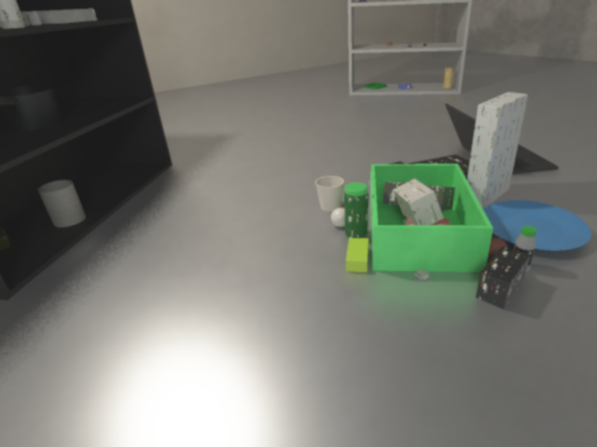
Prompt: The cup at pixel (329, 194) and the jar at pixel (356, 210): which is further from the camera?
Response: cup

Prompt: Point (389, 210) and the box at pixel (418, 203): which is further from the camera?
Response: point (389, 210)

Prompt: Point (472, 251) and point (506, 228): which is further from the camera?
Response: point (506, 228)

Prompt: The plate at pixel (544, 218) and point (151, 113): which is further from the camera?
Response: point (151, 113)

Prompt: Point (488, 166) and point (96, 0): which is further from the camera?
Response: point (96, 0)

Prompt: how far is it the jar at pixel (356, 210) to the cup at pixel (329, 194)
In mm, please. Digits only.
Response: 180

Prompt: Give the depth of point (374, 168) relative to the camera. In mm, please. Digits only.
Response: 1172

